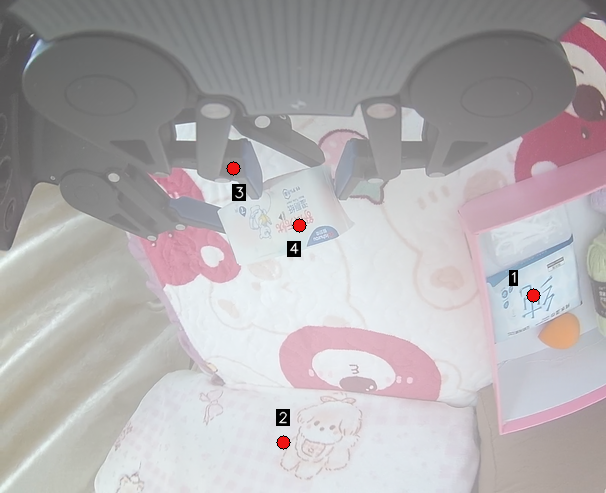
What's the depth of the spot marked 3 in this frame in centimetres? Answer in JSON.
{"value_cm": 10.7}

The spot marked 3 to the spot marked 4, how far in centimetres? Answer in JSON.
{"value_cm": 6.3}

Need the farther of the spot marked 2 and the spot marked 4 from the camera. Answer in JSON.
{"value": "spot marked 2"}

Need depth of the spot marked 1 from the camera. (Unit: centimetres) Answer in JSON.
{"value_cm": 20.9}

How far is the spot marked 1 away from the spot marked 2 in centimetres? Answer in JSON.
{"value_cm": 35.6}

